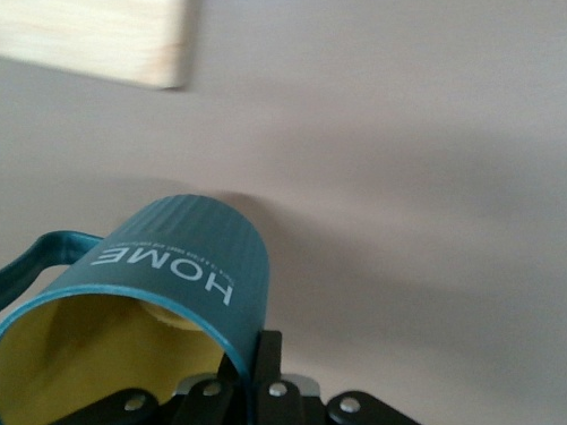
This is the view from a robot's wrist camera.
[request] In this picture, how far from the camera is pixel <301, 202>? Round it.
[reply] ~23 centimeters
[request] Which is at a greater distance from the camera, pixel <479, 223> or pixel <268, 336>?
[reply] Pixel <479, 223>
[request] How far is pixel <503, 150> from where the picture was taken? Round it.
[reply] ~21 centimeters
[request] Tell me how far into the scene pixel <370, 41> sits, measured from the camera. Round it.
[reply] ~21 centimeters
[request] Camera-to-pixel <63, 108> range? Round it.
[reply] ~23 centimeters
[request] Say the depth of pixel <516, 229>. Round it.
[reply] ~23 centimeters
